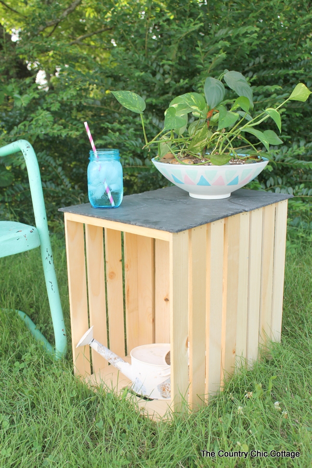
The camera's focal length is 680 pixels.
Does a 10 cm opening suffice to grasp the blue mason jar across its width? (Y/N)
Y

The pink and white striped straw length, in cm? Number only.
20

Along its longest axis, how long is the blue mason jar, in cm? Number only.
13

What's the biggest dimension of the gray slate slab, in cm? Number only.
52

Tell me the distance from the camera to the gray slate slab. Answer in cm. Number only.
150

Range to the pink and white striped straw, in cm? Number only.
151

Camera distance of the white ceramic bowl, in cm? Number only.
151

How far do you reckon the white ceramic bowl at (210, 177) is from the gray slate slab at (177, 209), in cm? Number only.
10

